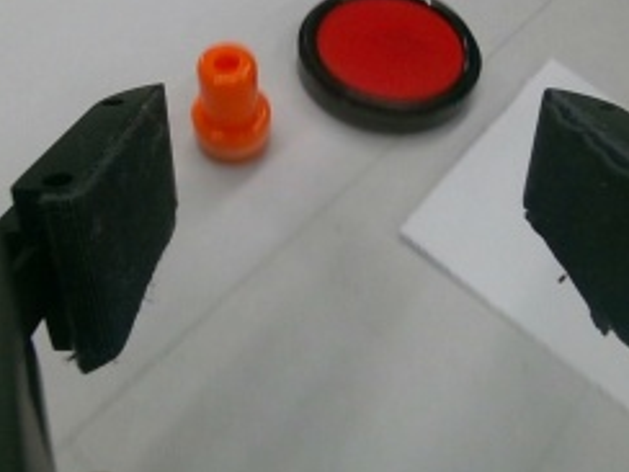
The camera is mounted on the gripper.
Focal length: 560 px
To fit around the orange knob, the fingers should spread 0.9 inches.
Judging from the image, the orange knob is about 1.5 inches long.
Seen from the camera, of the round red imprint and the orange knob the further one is the round red imprint.
